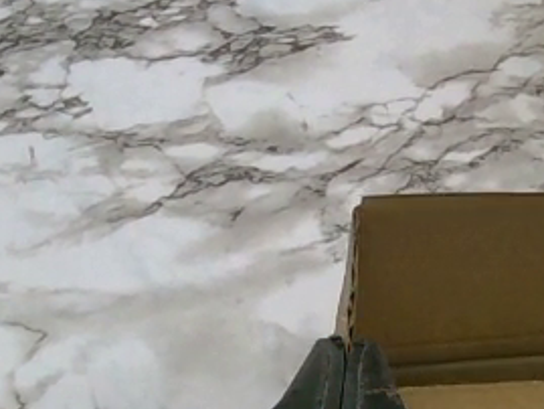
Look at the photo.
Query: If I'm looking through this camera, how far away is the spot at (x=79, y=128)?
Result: Approximately 0.341 metres
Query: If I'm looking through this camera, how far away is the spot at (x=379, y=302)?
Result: Approximately 0.169 metres
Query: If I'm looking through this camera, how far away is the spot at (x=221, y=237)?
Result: Approximately 0.312 metres
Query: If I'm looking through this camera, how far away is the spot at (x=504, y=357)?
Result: Approximately 0.184 metres
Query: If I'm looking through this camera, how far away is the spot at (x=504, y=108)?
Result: Approximately 0.357 metres
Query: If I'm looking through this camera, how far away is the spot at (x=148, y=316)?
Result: Approximately 0.292 metres
